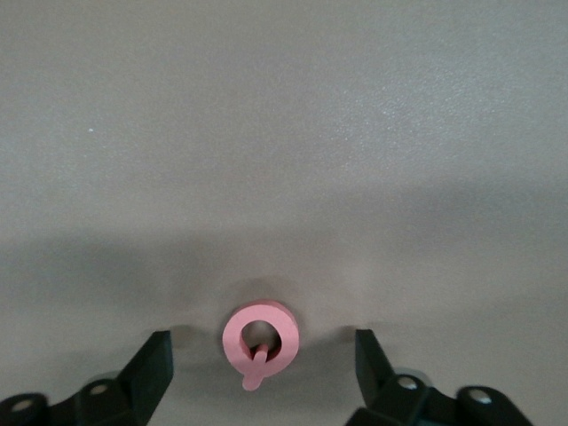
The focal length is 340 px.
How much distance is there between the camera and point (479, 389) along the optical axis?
0.324 ft

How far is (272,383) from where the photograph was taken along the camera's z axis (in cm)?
15.7

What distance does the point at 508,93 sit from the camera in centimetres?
14.9

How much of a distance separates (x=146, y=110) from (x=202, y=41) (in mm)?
38

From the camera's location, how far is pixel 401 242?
15.3cm

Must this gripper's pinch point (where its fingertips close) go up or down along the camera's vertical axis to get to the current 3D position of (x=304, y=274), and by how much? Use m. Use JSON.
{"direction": "up", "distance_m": 0.033}

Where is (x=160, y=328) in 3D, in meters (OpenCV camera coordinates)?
(-0.057, 0.052, 0.155)

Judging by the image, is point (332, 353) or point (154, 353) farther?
point (332, 353)

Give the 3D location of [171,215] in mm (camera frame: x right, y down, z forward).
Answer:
(-50, 0, 151)

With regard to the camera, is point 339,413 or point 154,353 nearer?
point 154,353

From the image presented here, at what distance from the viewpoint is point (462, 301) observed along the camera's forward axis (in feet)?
0.51

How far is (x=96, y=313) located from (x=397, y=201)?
0.14 metres

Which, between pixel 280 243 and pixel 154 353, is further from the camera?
pixel 280 243

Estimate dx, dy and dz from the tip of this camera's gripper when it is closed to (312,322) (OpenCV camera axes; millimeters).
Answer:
(23, -11, -8)

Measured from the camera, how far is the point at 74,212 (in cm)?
15.0

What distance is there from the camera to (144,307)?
0.15 metres

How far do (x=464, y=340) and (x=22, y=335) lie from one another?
0.661 feet

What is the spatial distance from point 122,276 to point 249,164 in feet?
0.25

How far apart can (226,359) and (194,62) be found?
0.13 meters

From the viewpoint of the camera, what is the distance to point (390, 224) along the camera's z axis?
5.99 inches

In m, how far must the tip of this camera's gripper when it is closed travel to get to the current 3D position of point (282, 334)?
0.02

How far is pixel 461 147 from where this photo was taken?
15.0cm

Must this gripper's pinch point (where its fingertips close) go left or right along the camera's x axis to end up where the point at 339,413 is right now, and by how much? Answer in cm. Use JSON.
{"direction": "right", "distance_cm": 3.6}

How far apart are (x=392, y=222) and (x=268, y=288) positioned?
6.3 centimetres

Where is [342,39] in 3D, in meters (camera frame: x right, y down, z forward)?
(0.024, -0.075, 0.146)
